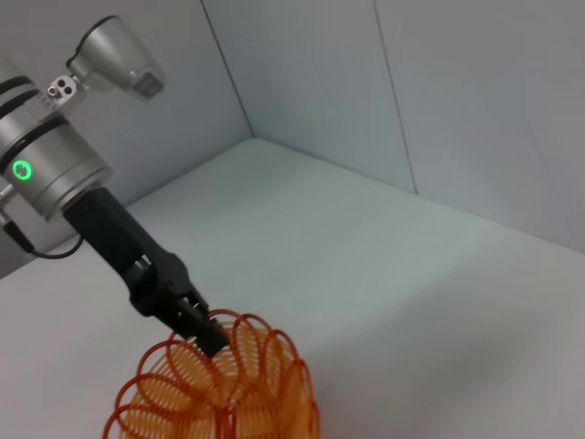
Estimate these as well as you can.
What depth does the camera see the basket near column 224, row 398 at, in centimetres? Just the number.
42.1
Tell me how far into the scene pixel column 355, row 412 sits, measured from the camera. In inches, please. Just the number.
15.9
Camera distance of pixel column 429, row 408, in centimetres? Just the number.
38.7
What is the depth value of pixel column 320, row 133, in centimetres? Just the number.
72.5
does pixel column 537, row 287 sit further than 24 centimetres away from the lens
yes
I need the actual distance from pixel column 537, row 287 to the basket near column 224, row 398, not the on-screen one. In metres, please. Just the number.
0.261
